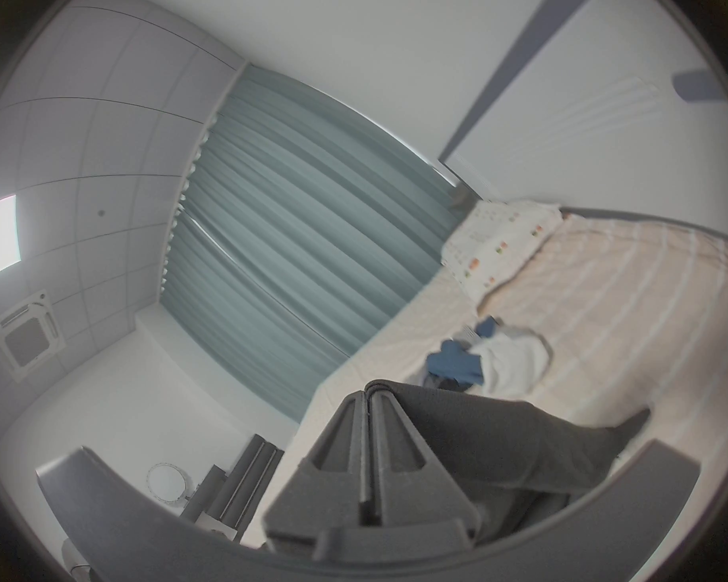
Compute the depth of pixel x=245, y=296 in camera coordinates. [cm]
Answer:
It's about 195.9 centimeters away.
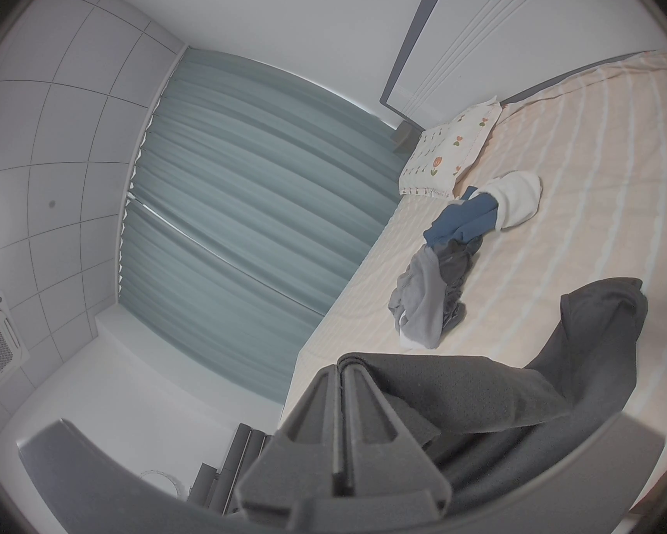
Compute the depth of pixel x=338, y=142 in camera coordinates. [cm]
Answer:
It's about 140.4 centimeters away.
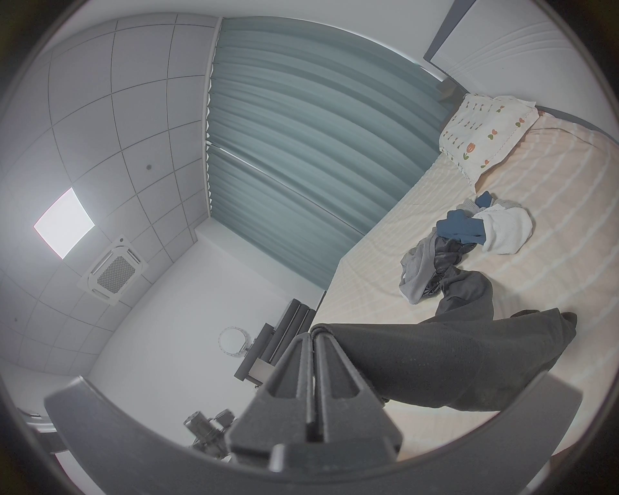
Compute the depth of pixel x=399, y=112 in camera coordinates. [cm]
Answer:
It's about 102.1 centimeters away.
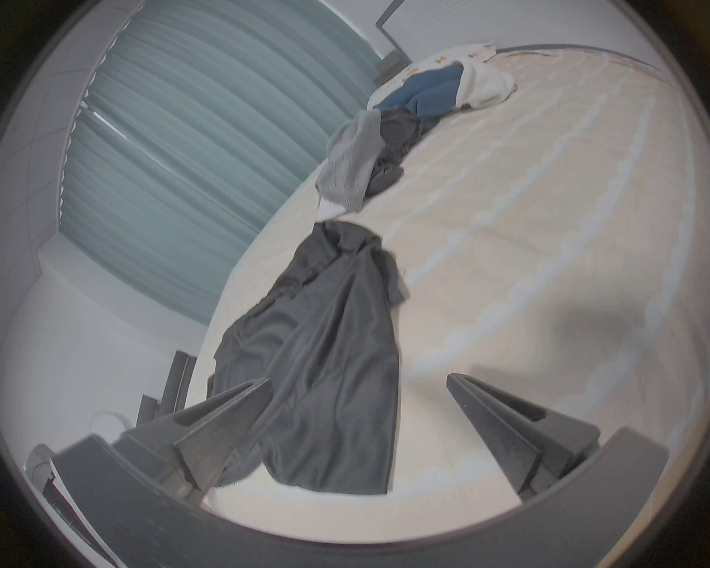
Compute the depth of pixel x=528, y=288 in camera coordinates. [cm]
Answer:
It's about 10.1 centimeters away.
